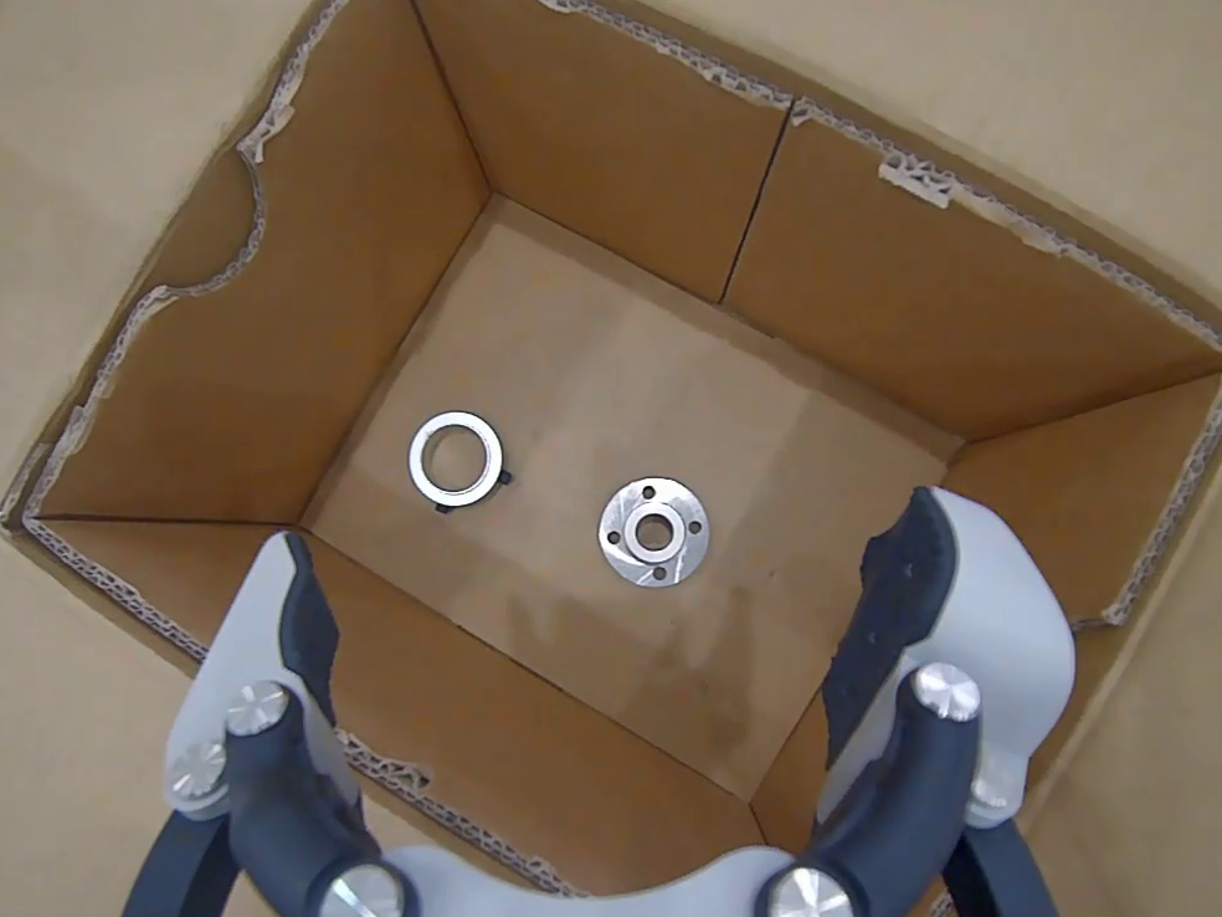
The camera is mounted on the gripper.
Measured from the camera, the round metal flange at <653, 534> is 12.4 in away.
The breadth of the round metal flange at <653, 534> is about 2.3 in.
